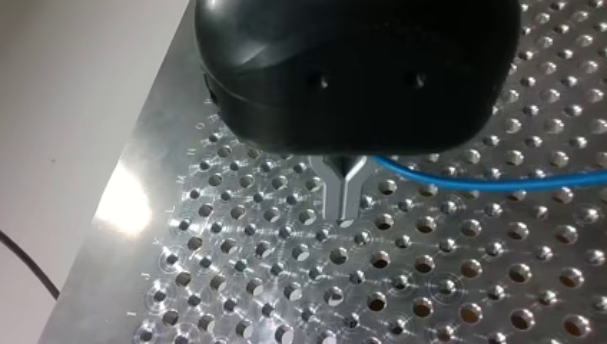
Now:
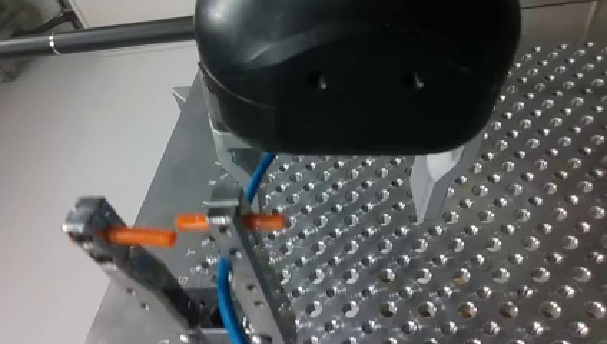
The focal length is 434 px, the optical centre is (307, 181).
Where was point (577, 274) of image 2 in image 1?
[576, 17]
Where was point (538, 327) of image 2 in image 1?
[531, 53]
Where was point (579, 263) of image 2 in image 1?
[580, 8]
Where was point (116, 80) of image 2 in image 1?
out of view
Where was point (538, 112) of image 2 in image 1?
out of view
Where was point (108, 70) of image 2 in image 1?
out of view
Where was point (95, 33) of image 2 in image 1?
out of view
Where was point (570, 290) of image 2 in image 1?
[566, 27]
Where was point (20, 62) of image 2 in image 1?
out of view
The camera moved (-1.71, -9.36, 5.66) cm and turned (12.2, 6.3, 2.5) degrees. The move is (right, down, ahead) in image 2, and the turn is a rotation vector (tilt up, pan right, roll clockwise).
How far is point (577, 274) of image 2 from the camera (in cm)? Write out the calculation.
In image 1: (576, 17)
Lens distortion: small
Without the rotation = (576, 17) rotated by (-12.2, -6.3, -2.5) degrees = (497, 113)
Disparity in y = 113 - 274 = -161 px
Pixels from centre = 113 - 181 = -68 px
Depth = (focal length × move down - pixels from centre × move ahead) / disparity = (434 × (-9.36) - (-68) × 5.66) / (-161) = (-4062.24 - (-384.88)) / (-161) = -3677.36 / (-161) = 22.8 cm
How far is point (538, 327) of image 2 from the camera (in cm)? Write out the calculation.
In image 1: (531, 53)
Lens distortion: small
Without the rotation = (531, 53) rotated by (-12.2, -6.3, -2.5) degrees = (463, 145)
Disparity in y = 145 - 327 = -182 px
Pixels from centre = 145 - 181 = -36 px
Depth = (focal length × move down - pixels from centre × move ahead) / disparity = (434 × (-9.36) - (-36) × 5.66) / (-182) = (-4062.24 - (-203.76)) / (-182) = -3858.48 / (-182) = 21.2 cm
